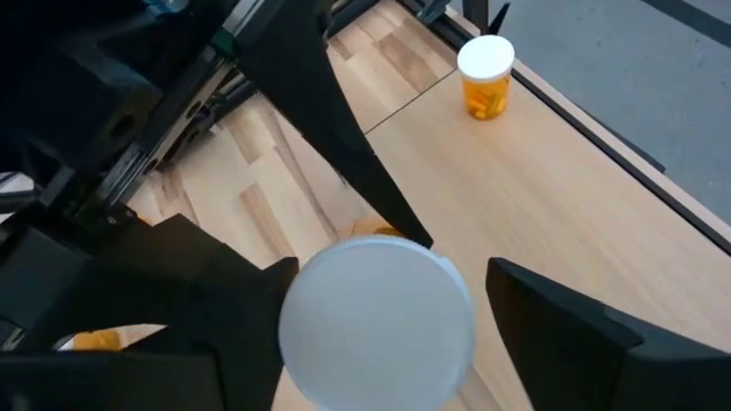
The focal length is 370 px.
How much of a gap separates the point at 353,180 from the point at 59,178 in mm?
72

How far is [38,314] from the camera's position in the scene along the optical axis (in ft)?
0.280

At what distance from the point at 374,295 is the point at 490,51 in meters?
0.285

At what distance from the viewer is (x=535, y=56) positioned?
1377mm

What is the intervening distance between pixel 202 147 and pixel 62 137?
0.480 metres

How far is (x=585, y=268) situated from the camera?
28.8cm

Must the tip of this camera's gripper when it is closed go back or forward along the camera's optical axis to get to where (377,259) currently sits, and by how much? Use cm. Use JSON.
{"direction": "back", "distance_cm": 2.5}

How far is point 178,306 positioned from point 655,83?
1573 mm

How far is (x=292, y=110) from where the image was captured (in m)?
0.089

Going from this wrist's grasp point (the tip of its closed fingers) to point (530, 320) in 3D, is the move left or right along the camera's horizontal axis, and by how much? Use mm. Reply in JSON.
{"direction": "right", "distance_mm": 28}

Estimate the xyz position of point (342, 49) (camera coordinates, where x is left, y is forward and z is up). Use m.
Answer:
(0.027, 0.511, 0.219)

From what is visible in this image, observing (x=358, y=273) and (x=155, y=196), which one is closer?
(x=358, y=273)

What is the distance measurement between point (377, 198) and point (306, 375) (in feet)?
0.160

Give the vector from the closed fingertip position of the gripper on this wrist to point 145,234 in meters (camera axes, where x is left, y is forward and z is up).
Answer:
(0.074, 0.000, 0.011)

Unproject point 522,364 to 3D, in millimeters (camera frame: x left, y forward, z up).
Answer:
(-38, 88, -37)

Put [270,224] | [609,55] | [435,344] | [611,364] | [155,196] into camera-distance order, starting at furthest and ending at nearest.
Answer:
[609,55] → [155,196] → [270,224] → [435,344] → [611,364]

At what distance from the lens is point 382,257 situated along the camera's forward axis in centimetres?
8.4

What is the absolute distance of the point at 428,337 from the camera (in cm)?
8.3

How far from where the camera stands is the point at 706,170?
1.086m

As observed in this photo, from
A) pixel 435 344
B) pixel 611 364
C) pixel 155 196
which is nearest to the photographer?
pixel 611 364

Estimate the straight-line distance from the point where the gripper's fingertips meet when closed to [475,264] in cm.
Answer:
22.4

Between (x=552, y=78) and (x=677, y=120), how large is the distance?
1.321 feet

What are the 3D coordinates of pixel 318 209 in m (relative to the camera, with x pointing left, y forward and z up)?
(0.050, 0.430, -0.002)

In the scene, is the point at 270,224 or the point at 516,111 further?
the point at 270,224

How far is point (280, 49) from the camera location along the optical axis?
8.2cm

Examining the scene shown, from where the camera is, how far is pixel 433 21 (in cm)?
46.2

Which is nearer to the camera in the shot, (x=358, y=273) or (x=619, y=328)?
(x=619, y=328)
